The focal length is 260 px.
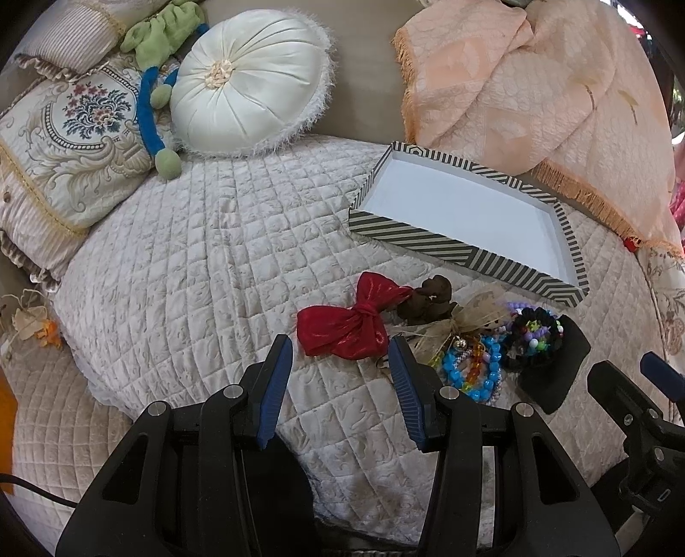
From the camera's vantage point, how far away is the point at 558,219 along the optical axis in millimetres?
330

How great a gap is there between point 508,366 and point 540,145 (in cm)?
42.9

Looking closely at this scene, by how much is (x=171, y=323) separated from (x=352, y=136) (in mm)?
542

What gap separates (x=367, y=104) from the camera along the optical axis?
487mm

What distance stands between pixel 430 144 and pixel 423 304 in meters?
0.399

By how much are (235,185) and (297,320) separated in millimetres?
293

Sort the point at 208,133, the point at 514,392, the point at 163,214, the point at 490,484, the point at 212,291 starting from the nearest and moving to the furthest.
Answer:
the point at 490,484, the point at 514,392, the point at 212,291, the point at 163,214, the point at 208,133

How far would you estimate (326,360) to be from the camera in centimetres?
21.8

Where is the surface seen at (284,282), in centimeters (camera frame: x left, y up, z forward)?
(5.7, -0.1, 27.4)

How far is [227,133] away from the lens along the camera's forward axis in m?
0.414

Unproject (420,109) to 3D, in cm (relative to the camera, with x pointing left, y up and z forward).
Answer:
(-15.5, 32.8, 41.3)

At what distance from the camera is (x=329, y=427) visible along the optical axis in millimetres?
186

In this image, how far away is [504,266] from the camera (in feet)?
0.839

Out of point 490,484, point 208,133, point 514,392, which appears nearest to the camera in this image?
point 490,484

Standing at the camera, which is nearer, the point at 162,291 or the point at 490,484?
the point at 490,484

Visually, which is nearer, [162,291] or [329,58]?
[162,291]

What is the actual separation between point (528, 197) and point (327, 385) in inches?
18.04

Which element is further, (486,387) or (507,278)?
(507,278)

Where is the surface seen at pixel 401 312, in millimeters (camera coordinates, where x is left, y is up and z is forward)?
(-57, -28, 237)

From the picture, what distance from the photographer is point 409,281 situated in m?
0.274

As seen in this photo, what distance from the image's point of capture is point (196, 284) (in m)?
0.269

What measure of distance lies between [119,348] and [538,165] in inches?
29.71

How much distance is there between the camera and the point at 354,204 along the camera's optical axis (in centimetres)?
30.3
